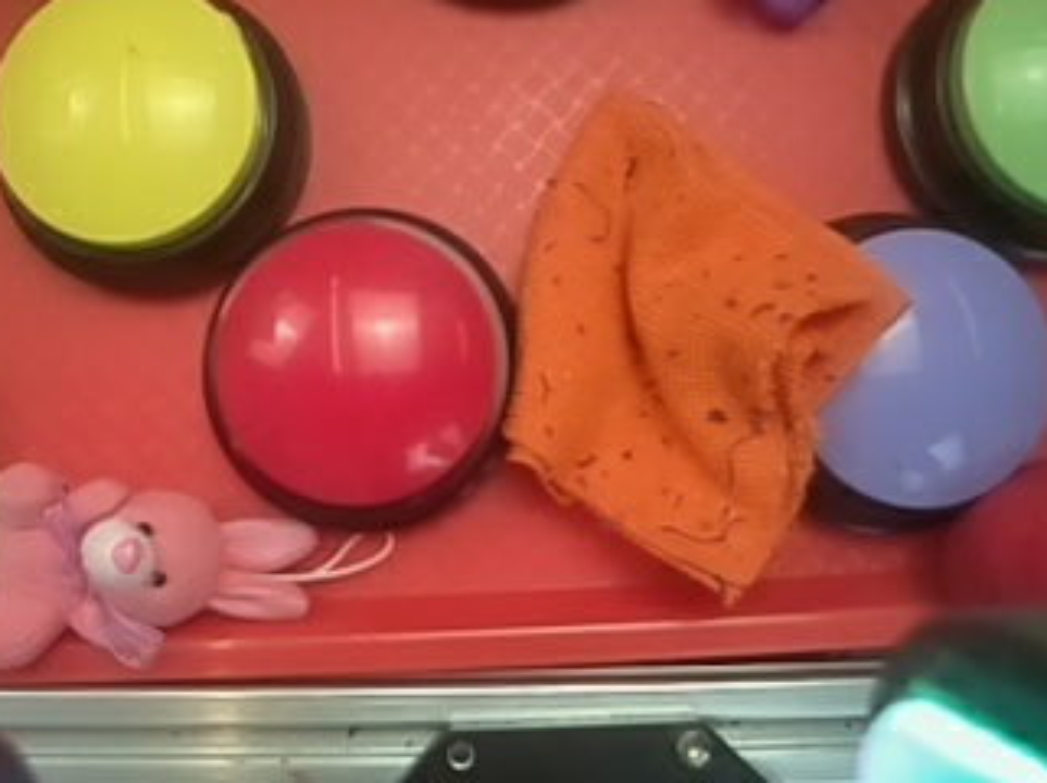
The 3D distance between the orange cloth at column 693, row 344 and the blue button at column 954, row 370 comes to 6.7cm.
The width of the orange cloth is 9.1cm.
The depth of the orange cloth is 27.0cm.
Relative to the camera, the red tray sits at a depth of 31.2cm.
